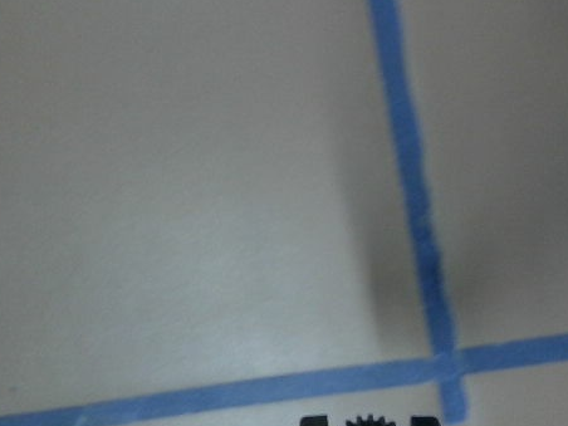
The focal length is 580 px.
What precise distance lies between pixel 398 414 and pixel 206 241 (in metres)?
0.093

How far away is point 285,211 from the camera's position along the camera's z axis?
208 millimetres

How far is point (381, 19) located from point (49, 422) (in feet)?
0.634

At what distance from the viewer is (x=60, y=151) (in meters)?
0.220

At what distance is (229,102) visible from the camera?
0.209m

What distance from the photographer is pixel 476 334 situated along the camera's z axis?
200 mm

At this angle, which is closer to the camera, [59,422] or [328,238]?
[328,238]

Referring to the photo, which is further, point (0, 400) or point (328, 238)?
point (0, 400)

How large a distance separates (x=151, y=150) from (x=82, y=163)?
2.7 centimetres

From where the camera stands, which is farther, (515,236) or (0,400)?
(0,400)

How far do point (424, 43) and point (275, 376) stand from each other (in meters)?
0.128

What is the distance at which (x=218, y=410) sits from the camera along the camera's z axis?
0.711 feet

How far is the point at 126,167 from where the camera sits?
0.216 meters

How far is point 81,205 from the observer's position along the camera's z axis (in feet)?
0.722

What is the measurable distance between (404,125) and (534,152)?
4.5cm

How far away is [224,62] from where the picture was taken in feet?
0.682

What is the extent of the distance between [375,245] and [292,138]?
0.047m

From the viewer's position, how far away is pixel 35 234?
0.734 feet

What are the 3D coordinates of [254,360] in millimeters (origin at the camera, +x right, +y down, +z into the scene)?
(-11, 54, 213)

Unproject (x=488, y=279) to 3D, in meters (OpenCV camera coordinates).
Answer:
(0.071, 0.023, 0.198)

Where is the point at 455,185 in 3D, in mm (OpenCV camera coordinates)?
(59, -10, 198)
